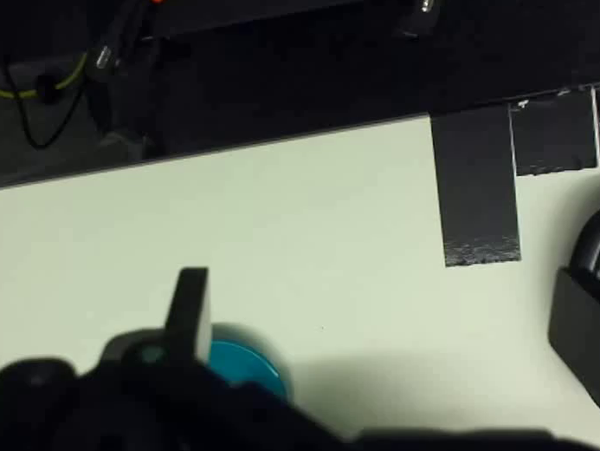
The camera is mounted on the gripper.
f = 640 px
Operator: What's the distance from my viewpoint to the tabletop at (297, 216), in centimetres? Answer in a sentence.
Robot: Relative to the camera, the tabletop at (297, 216) sits at a depth of 45.5 centimetres.
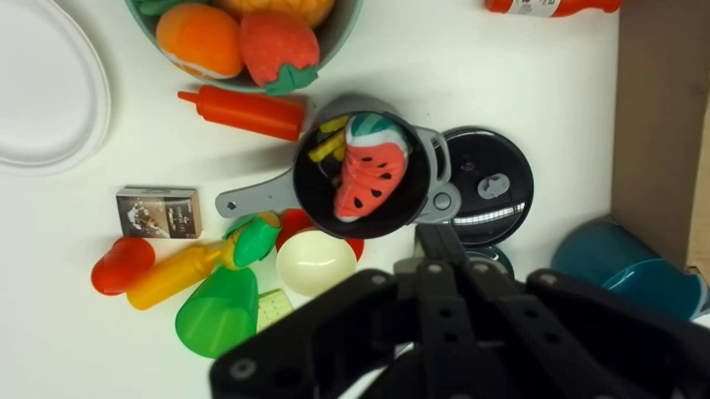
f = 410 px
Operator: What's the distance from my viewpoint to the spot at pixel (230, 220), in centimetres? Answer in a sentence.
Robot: Relative to the camera, the spot at pixel (230, 220) sits at a depth of 43.7 centimetres.
